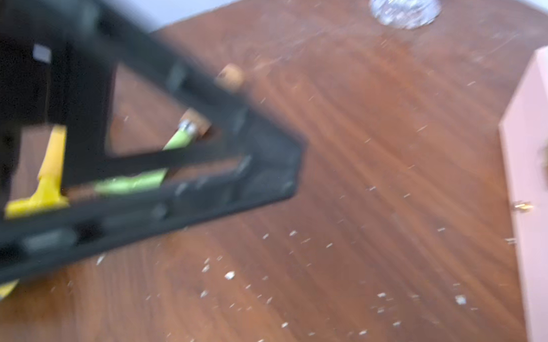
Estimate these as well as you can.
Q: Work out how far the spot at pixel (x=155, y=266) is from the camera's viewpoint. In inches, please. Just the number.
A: 10.4
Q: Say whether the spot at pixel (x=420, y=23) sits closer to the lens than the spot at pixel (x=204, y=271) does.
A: no
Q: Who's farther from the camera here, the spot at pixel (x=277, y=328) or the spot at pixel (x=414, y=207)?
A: spot at pixel (x=414, y=207)
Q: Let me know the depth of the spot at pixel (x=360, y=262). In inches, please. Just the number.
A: 9.6
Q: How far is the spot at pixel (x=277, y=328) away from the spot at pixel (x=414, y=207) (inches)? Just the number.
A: 5.7
